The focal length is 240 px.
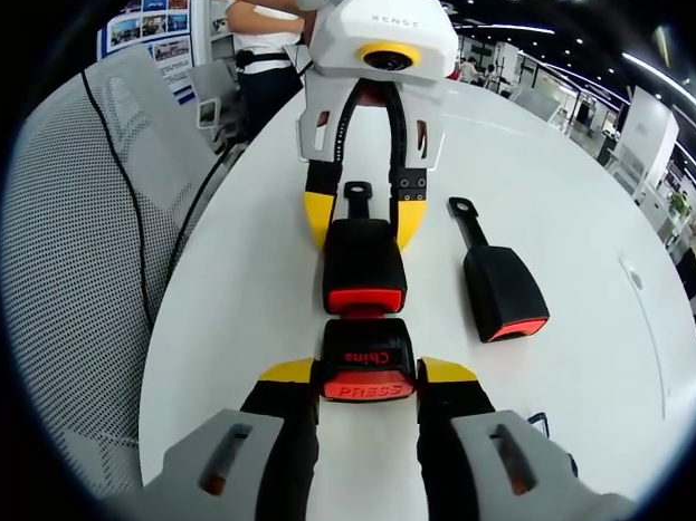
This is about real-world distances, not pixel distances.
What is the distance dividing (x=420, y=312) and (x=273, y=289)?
4.21 inches

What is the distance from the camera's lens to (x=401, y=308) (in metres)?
0.146

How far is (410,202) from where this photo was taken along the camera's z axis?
160 mm

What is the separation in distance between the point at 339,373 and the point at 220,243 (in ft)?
0.537

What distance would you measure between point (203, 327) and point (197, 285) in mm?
42

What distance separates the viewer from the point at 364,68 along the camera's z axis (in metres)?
0.104

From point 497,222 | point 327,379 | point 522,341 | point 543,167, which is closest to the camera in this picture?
point 327,379

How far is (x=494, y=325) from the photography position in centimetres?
12.3

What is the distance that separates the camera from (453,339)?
0.141m

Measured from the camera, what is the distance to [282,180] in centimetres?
26.6

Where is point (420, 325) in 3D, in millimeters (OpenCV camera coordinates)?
(48, 43, 149)

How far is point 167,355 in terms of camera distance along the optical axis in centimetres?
12.7

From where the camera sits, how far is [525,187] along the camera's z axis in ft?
0.914

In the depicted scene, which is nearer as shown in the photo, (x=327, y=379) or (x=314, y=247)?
(x=327, y=379)

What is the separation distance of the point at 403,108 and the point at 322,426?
20.3 centimetres

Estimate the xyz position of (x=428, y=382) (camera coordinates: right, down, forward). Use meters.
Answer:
(0.032, 0.050, 0.083)

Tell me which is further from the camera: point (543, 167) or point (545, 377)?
point (543, 167)

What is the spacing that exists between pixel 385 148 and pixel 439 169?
8.9 cm

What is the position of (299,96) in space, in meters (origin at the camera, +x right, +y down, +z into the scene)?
(-0.162, -0.532, 0.623)

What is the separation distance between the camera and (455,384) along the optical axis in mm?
78

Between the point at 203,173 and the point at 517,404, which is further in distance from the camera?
the point at 203,173

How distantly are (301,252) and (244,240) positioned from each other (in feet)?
0.192

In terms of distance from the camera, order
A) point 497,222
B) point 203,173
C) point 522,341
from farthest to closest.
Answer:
point 203,173 → point 497,222 → point 522,341
